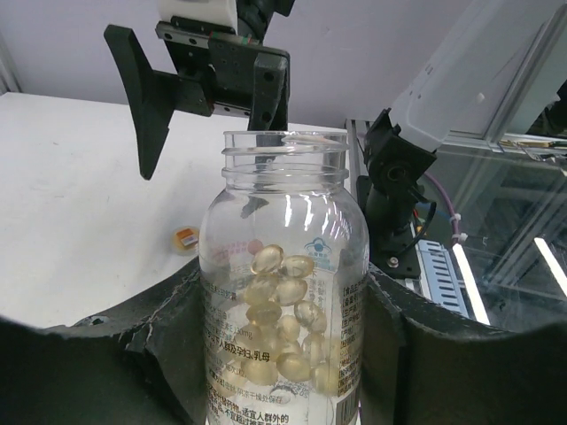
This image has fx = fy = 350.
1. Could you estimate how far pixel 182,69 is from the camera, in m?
around 0.300m
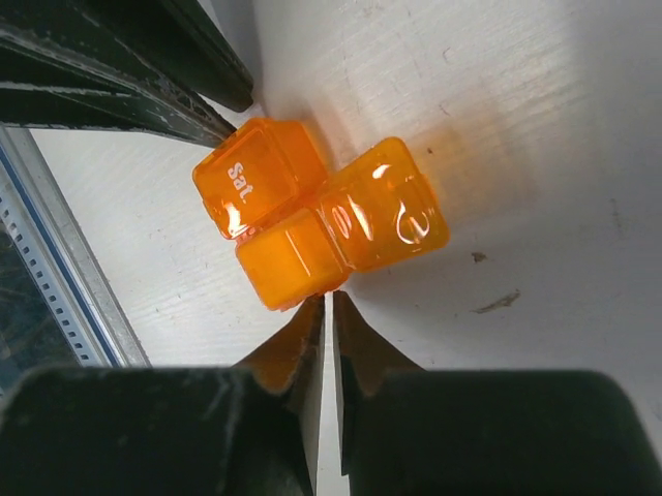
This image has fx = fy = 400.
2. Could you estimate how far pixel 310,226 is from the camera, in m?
around 0.124m
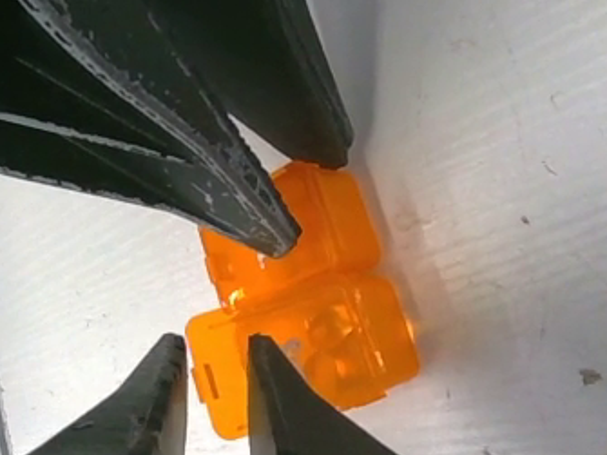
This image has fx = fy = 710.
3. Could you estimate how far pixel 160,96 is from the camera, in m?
around 0.121m
